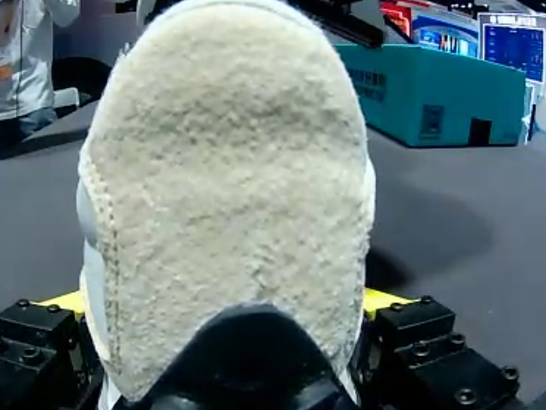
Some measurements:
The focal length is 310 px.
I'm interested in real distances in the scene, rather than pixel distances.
[request] How far from point [411, 344] is point [492, 157]?
[reply] They're about 44 centimeters apart.
[request] How far from point [264, 326] is point [313, 155]?
[reply] They're about 3 centimeters apart.
[request] How far from point [386, 78] is point [445, 219]?
[reply] They're about 29 centimeters apart.
[request] Please report the distance between the lens and point [313, 155].
[reply] I'd estimate 6 centimeters.
